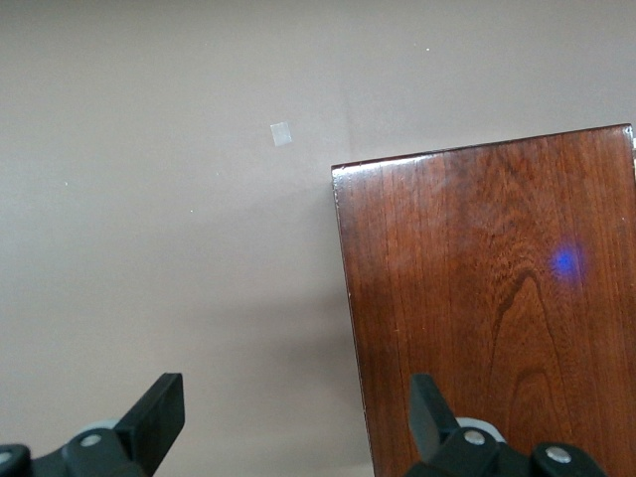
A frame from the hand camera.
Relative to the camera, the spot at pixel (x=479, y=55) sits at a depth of 52.0 cm.
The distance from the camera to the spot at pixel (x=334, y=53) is 52.4 cm.
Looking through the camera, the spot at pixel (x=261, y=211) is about 54.4 cm away.
